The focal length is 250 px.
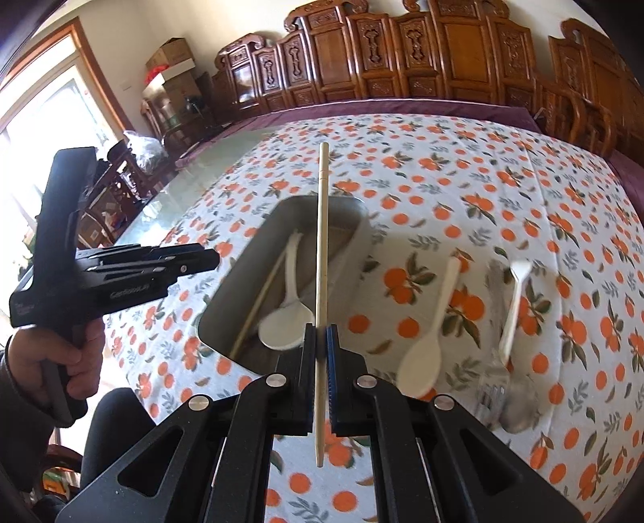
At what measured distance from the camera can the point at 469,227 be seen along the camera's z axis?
0.266m

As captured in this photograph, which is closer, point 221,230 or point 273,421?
point 273,421

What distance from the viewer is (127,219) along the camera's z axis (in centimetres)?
99.7

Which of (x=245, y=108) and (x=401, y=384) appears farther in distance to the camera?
(x=245, y=108)

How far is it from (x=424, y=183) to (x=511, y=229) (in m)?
0.150

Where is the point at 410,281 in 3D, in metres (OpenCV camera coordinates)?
(0.095, 0.010, 0.250)

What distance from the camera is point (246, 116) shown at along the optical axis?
152.5 centimetres

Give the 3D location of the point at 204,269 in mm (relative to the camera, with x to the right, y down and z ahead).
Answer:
(-97, -1, 192)

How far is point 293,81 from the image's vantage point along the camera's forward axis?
118.5cm

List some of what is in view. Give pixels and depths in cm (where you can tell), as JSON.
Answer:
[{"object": "sunlit window", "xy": [48, 117]}, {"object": "white spoon", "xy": [427, 354], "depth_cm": 19.4}]

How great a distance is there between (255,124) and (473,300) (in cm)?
150.1

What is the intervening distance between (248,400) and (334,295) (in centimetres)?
15.0

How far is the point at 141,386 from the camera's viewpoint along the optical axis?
0.260 meters

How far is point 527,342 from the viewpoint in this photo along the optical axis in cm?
16.7

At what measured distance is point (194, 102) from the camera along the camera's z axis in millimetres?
1329

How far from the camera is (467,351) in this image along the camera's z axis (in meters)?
0.188

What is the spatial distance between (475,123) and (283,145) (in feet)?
1.629

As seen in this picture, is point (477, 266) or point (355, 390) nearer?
point (355, 390)
